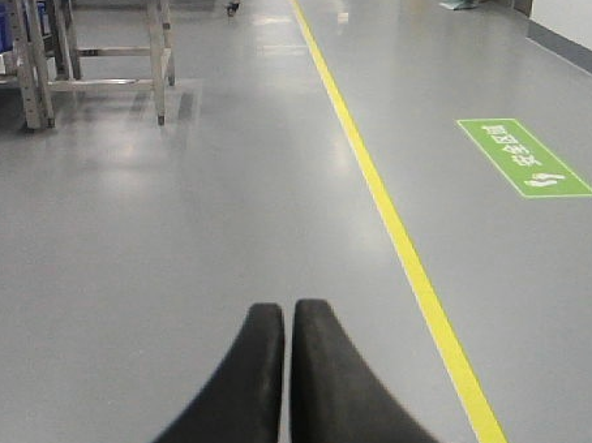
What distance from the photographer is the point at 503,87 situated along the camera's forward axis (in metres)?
3.260

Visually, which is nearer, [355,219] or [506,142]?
[355,219]

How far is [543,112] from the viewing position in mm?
2949

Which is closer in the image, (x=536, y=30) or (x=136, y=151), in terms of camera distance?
(x=136, y=151)

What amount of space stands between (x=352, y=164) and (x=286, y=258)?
0.702 metres

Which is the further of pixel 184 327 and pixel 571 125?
pixel 571 125

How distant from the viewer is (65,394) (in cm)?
137.7

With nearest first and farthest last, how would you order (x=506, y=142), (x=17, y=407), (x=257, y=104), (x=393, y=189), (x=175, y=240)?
(x=17, y=407) < (x=175, y=240) < (x=393, y=189) < (x=506, y=142) < (x=257, y=104)

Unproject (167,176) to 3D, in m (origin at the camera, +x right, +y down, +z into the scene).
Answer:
(-0.460, -0.161, 2.303)

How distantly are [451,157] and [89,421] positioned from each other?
1683 millimetres

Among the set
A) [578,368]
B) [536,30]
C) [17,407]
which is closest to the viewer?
[17,407]

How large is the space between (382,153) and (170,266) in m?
1.062

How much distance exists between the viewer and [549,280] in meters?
1.765

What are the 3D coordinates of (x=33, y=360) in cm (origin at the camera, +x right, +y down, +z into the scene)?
(-58.6, 30.9, 146.6)

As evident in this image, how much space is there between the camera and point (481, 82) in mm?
3322

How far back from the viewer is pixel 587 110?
297.6 centimetres

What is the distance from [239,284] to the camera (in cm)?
172.4

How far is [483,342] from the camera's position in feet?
5.046

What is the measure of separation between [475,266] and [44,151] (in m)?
1.660

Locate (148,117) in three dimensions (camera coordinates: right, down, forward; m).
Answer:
(-0.651, -0.456, 2.814)

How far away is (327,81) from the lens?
3.308 meters

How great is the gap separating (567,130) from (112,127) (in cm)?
193.4

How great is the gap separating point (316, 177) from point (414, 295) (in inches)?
29.04
